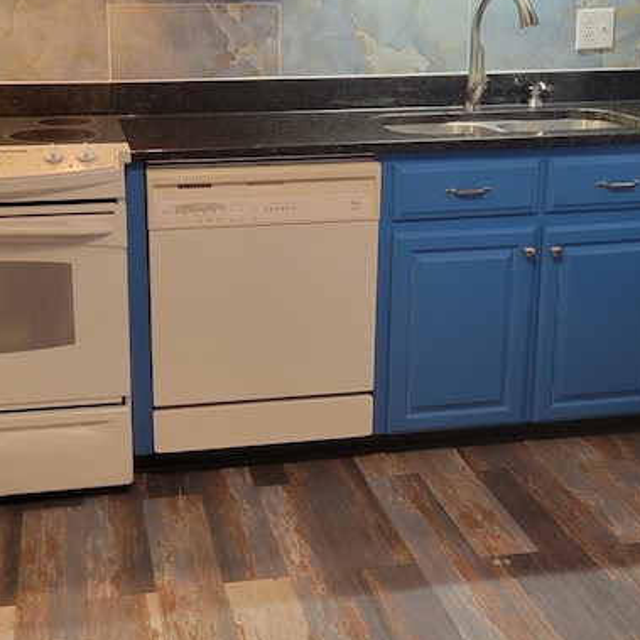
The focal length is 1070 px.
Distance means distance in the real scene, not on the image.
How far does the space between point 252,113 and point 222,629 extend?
5.01ft

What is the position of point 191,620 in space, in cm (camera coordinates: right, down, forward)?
(-27, 62, 227)

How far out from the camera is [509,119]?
328 cm

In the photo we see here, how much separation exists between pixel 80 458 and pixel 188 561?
16.9 inches

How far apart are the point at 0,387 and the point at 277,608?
87 centimetres

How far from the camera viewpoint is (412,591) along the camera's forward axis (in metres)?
2.39

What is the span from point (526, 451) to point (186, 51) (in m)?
1.50

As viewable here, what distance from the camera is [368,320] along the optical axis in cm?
285

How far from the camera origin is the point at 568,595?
2.40 metres

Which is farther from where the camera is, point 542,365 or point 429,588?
point 542,365

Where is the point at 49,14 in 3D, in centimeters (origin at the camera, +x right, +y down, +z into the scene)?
(-76, -86, 296)

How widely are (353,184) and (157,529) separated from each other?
0.98m

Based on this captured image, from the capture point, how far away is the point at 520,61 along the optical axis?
3.36 m

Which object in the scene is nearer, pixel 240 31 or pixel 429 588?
pixel 429 588

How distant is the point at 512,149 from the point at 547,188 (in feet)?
0.50

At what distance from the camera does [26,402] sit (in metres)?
2.63

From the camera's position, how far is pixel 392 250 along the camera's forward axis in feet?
9.22

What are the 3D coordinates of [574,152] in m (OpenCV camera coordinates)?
(0.67, -0.44, 2.86)

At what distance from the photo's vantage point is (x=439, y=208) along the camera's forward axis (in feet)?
9.21

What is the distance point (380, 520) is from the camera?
8.79 ft
